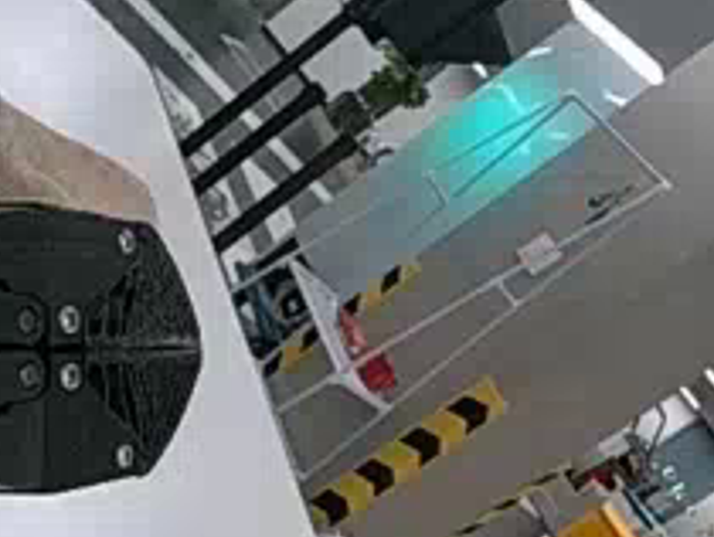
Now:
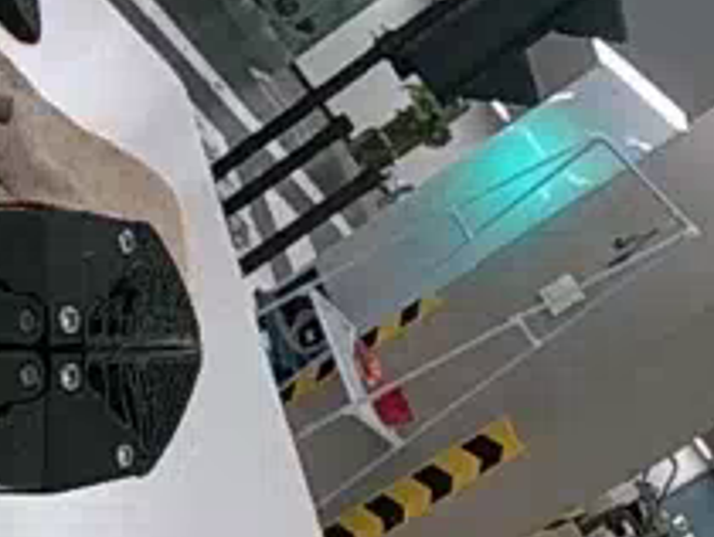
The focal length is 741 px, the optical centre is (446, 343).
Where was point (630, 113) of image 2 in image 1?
[603, 69]
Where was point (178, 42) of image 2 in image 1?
[145, 12]
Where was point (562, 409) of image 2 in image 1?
[544, 368]
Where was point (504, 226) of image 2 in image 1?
[481, 187]
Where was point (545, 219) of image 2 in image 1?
[521, 179]
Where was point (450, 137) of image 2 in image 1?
[428, 97]
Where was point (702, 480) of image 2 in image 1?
[690, 430]
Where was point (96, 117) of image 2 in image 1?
[67, 107]
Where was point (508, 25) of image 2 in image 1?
out of view
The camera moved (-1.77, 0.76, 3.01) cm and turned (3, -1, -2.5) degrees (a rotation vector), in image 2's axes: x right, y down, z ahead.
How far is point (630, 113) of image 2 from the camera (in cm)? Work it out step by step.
Same point in image 1: (603, 69)
Lens distortion: small
Corrected for the turn = (603, 69) rotated by (-3, 1, 2.5) degrees = (625, 119)
Shift in y = 119 − 113 = 6 px, too small to triangulate
Depth ≈ 285.4 cm
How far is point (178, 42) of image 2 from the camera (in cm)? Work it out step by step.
Same point in image 1: (145, 12)
Lens distortion: small
Corrected for the turn = (145, 12) rotated by (-3, 1, 2.5) degrees = (180, 47)
Shift in y = 47 − 42 = 5 px, too small to triangulate
Depth ≈ 548.6 cm
